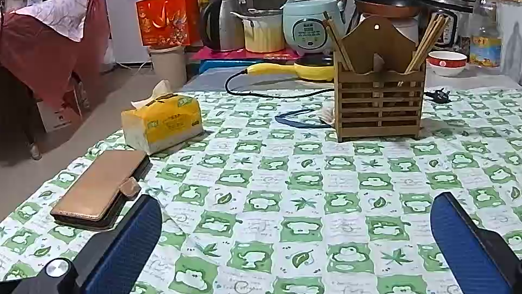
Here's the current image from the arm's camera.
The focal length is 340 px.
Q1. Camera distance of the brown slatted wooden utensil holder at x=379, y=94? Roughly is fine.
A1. The brown slatted wooden utensil holder at x=379, y=94 is at a depth of 21in.

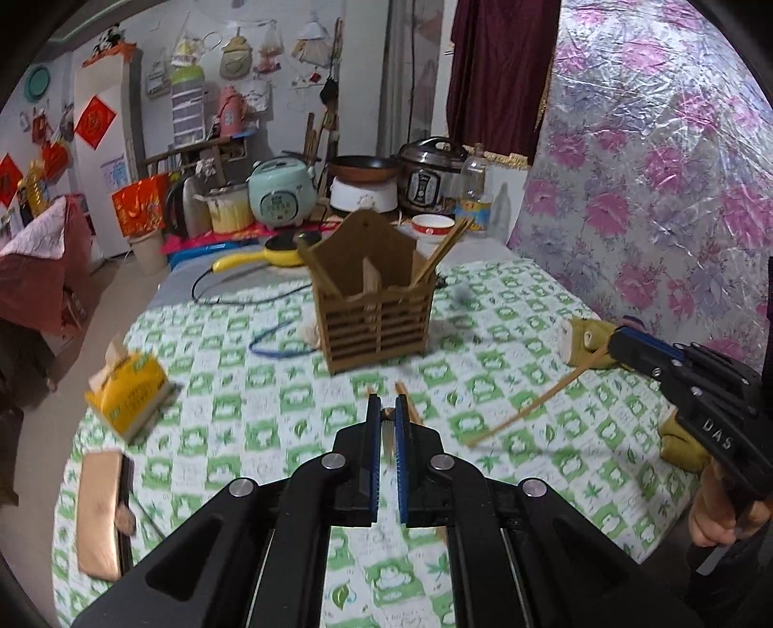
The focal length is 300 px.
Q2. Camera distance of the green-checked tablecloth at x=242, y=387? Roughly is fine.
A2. The green-checked tablecloth at x=242, y=387 is at a depth of 14in.

